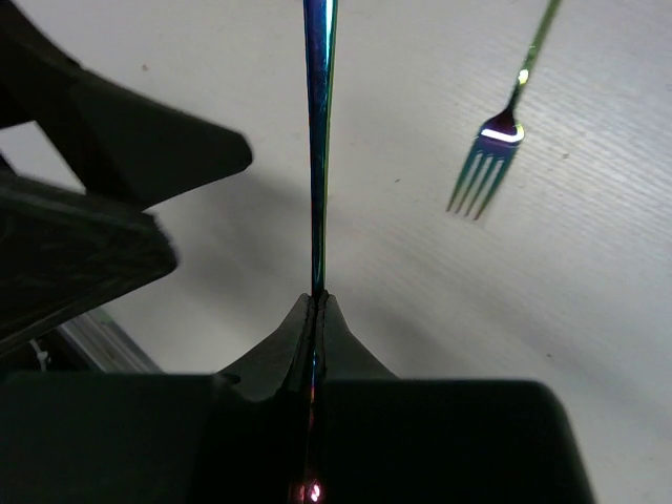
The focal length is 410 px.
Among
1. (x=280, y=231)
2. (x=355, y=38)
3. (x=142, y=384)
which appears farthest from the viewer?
(x=280, y=231)

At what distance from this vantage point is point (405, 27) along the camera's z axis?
24.5cm

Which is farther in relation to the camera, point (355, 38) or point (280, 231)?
point (280, 231)

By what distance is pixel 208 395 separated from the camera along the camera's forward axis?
3.4cm

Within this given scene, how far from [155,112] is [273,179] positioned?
0.130m

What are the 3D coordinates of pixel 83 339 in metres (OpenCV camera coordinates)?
(-0.245, 0.079, 0.395)

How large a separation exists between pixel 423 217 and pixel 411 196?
1.5 cm

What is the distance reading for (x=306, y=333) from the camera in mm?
104

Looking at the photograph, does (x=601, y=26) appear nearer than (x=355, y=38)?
Yes

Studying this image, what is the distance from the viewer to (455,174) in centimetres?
23.9

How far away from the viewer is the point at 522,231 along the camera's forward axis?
22.7 centimetres

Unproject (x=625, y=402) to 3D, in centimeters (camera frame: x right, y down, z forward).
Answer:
(15.1, 7.5, 21.2)

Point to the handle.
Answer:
(317,159)

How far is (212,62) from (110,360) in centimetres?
28.2

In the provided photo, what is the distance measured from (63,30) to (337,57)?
28.3 centimetres

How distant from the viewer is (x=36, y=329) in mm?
94

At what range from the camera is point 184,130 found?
166 millimetres

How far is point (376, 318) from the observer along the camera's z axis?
0.266 m
